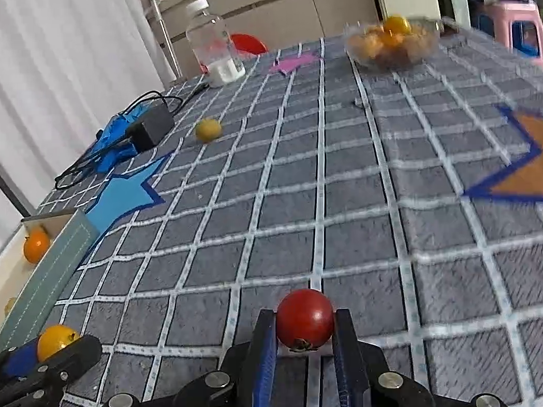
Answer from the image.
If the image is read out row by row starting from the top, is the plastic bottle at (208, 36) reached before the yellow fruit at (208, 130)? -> Yes.
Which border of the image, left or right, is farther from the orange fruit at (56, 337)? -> Right.
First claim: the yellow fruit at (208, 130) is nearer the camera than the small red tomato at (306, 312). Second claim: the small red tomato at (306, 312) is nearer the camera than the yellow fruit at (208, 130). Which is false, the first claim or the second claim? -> The first claim.
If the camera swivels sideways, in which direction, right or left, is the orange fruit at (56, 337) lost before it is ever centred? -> Right.
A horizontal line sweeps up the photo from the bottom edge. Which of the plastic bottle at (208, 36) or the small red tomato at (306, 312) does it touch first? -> The small red tomato.
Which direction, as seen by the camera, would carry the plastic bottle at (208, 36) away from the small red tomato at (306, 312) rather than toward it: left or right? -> Left.
